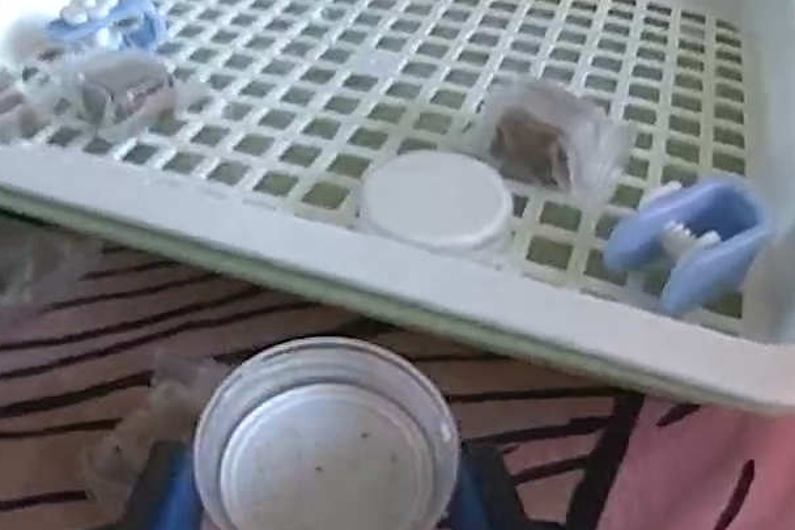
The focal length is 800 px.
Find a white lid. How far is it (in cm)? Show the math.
Pixel: (441, 200)
Endpoints: (364, 181), (510, 217)
Span in pixels = sqrt((510 - 364)^2 + (217 - 181)^2) = 150 px
Physical span ≈ 3.9 cm
Distance from the camera = focal length * physical span / span in pixels = 800 * 3.9 / 150 = 20.8 cm
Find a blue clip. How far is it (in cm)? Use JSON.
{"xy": [710, 224], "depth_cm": 18.4}
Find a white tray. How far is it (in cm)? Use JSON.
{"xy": [347, 29], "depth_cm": 30.4}
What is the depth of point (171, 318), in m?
0.208
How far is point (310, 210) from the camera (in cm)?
21.9
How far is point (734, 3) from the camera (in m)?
0.304
